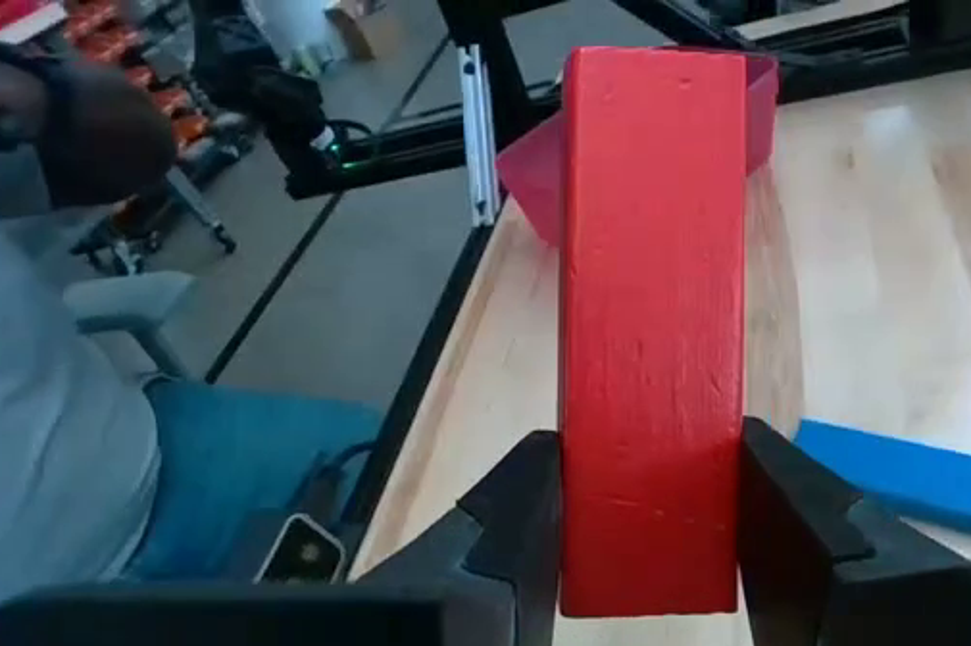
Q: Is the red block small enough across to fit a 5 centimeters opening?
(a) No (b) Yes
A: b
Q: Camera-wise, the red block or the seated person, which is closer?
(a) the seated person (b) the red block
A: b
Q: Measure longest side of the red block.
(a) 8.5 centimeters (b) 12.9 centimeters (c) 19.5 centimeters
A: a
